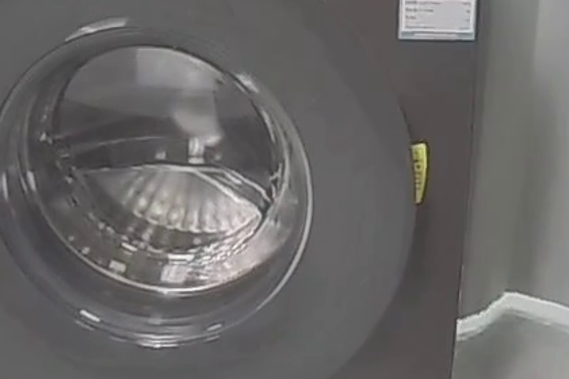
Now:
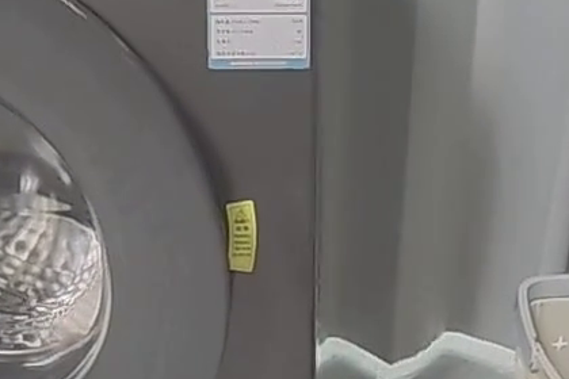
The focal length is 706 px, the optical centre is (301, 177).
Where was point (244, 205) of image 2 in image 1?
[418, 148]
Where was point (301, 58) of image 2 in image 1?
[469, 32]
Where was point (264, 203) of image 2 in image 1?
[434, 148]
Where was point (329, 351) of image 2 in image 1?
hidden
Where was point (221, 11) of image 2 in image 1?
out of view
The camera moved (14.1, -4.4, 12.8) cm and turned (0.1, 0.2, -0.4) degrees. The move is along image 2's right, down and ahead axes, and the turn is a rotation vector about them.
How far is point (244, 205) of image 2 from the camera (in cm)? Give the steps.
Match in image 1: (418, 148)
Lens distortion: small
With the camera's turn undone = (418, 148) rotated by (-0.1, -0.2, 0.4) degrees = (416, 150)
Parallax in x = 416 - 244 = 172 px
Pixels from centre = 416 - 301 = 115 px
Depth = (focal length * move right - pixels from centre * move ahead) / parallax = (706 * 14.1 - 115 * 12.8) / 172 = (9954.6 - 1472) / 172 = 8482.6 / 172 = 49.3 cm
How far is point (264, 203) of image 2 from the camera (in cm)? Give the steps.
Match in image 1: (434, 148)
Lens distortion: small
With the camera's turn undone = (434, 148) rotated by (-0.1, -0.2, 0.4) degrees = (432, 150)
Parallax in x = 432 - 264 = 168 px
Pixels from centre = 432 - 301 = 131 px
Depth = (focal length * move right - pixels from centre * move ahead) / parallax = (706 * 14.1 - 131 * 12.8) / 168 = (9954.6 - 1676.8) / 168 = 8277.8 / 168 = 49.3 cm
